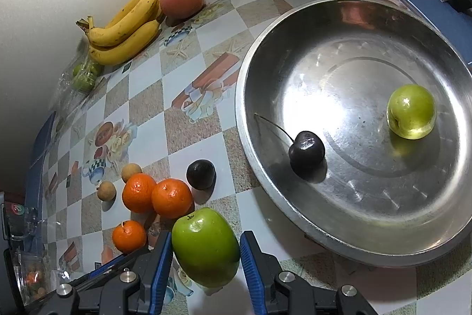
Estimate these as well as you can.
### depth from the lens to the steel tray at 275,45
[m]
0.160

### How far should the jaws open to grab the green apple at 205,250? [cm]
3.5

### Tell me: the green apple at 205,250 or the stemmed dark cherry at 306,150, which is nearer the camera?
green apple

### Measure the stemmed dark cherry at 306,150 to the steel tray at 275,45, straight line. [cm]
10.6

